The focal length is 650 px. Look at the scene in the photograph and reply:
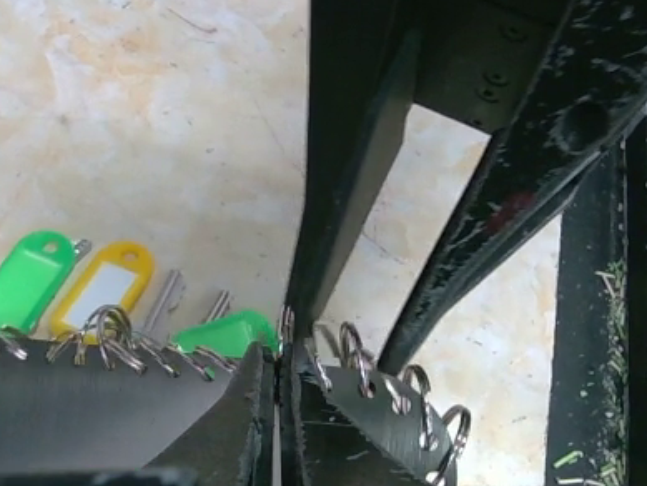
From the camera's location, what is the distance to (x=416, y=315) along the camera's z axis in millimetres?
143

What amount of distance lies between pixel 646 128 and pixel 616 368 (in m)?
0.13

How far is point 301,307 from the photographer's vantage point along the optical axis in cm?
15.3

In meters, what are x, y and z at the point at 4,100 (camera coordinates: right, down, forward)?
(-0.132, -0.059, 0.263)

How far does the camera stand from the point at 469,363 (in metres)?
0.25

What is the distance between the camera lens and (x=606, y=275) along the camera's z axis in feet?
1.01

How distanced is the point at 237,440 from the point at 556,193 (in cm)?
8.0

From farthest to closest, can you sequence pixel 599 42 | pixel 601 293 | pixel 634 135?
pixel 634 135 → pixel 601 293 → pixel 599 42

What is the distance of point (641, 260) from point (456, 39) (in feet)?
0.65

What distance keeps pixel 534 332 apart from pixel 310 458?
0.655ft

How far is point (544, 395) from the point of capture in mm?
249

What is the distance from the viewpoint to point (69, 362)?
17.6cm

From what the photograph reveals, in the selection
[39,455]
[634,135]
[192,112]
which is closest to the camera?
[39,455]

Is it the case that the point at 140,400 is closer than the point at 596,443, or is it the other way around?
the point at 140,400

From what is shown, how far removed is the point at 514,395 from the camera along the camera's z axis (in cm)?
24.6

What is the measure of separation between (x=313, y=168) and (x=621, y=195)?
0.25m

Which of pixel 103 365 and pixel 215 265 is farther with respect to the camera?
pixel 215 265

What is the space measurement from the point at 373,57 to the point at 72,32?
21.5 cm

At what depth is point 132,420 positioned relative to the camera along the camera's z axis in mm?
171

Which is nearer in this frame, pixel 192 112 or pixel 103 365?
pixel 103 365

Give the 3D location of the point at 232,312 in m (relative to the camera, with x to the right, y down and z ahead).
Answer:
(-0.034, 0.026, 0.237)

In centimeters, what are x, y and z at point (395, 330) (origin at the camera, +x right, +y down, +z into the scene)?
(1.6, 2.0, 14.7)

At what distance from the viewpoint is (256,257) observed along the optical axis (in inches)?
9.91
